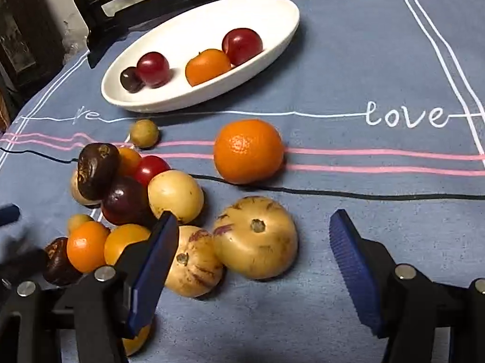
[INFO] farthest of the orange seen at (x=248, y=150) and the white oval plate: The white oval plate
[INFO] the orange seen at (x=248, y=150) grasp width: 4 cm
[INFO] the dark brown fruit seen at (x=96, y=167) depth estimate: 18 cm
